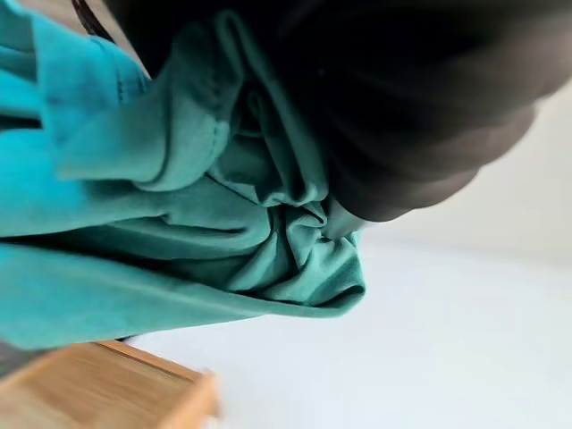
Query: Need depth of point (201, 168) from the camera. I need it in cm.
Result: It's 7.6 centimetres away.
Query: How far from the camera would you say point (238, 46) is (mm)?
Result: It's 69 millimetres away.
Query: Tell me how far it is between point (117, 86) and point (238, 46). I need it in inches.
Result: That's roughly 1.7 inches.
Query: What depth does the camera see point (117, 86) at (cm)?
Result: Roughly 8.5 centimetres.
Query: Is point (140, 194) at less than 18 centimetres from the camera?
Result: yep
